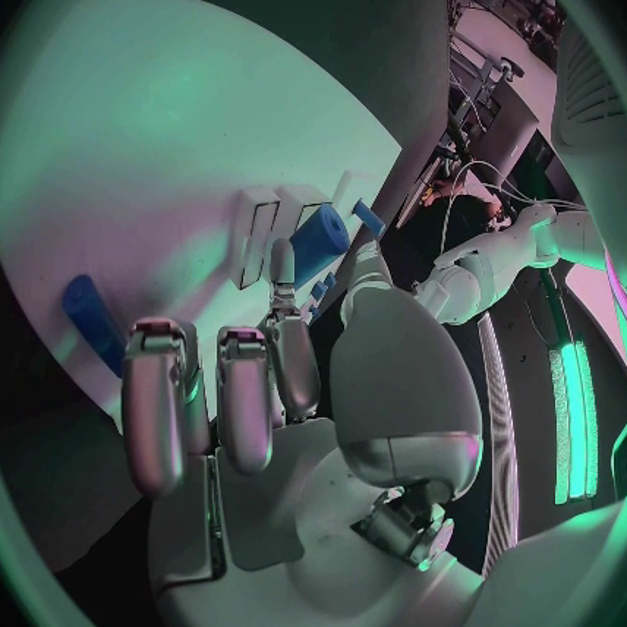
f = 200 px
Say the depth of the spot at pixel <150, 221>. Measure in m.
0.061 m

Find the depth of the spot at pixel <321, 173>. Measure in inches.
5.5 in

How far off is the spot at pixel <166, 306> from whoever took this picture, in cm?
9.5 cm

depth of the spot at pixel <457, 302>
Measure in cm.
27.4 cm

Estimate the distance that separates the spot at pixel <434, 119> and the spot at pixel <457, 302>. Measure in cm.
31.0 cm

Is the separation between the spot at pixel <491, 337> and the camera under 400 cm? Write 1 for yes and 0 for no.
1

